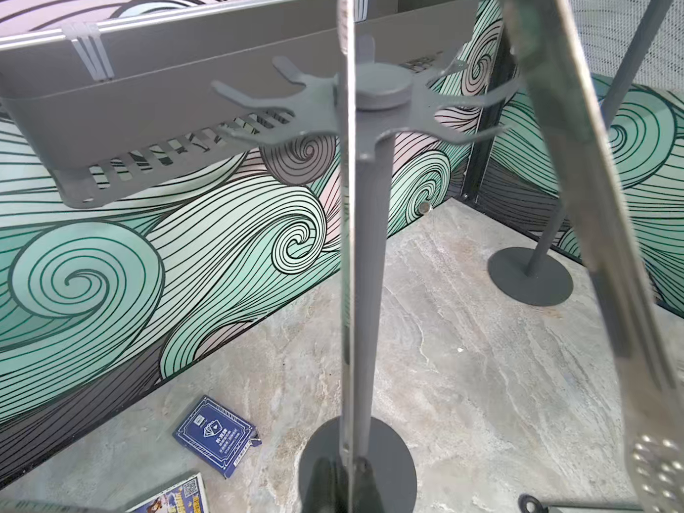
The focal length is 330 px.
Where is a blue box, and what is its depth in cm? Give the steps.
Location: (213, 431)
Endpoints: (189, 413), (244, 454)
Apparent size = √((244 − 189)² + (454 − 413)²) = 69 px
Physical size ≈ 9.2 cm
Distance from the camera = focal length × physical size ÷ apparent size = 330 × 9.2 ÷ 69 = 44.0 cm
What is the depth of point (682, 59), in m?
0.411
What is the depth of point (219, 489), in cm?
39.9
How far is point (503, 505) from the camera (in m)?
0.378
